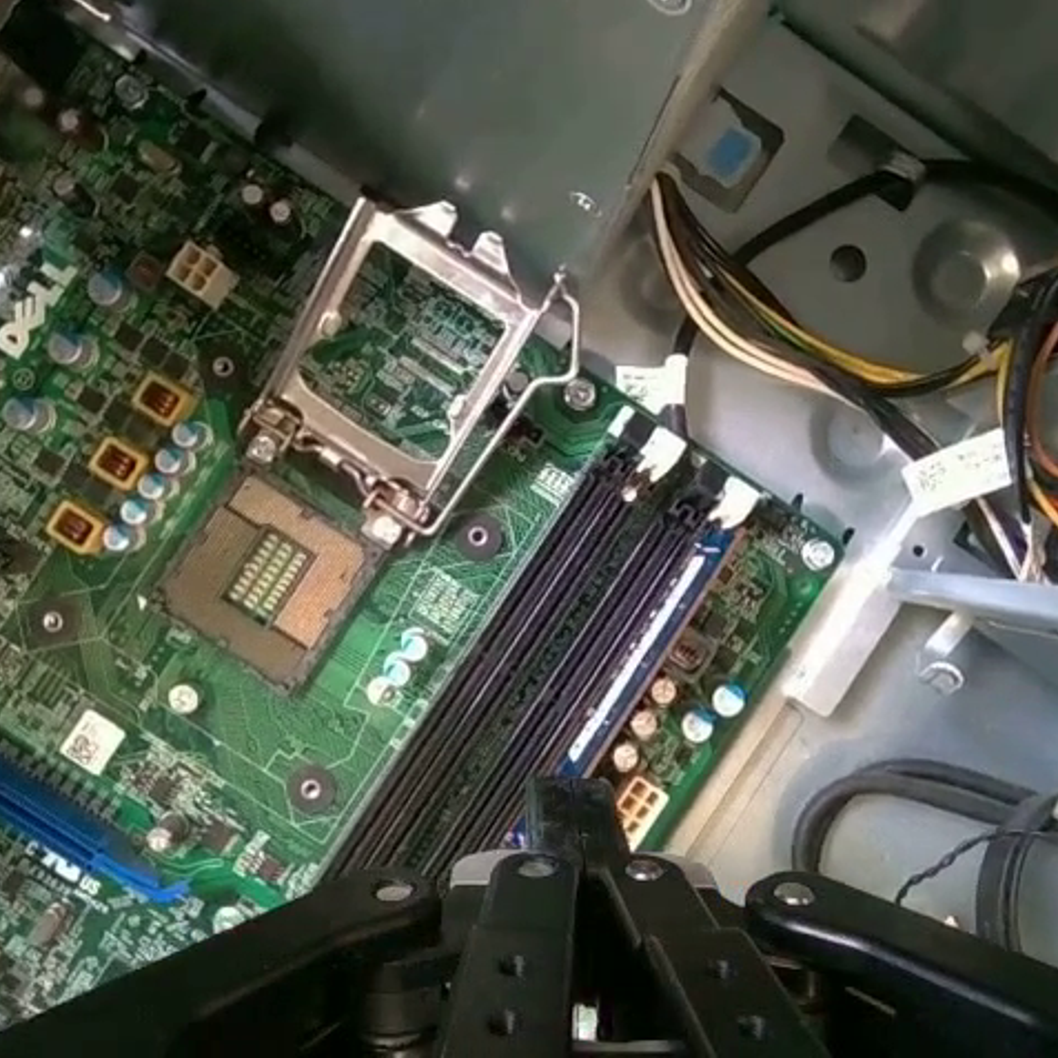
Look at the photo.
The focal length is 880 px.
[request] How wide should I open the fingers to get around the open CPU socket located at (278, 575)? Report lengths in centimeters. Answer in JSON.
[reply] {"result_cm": 4.1}
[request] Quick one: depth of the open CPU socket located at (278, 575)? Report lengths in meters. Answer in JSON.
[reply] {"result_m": 0.214}
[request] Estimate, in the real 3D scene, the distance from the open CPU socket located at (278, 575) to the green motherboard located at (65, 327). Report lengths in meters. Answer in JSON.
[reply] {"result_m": 0.079}
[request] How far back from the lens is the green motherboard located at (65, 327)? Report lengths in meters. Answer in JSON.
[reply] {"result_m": 0.211}
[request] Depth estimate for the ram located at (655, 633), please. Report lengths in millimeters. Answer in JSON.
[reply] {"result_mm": 192}
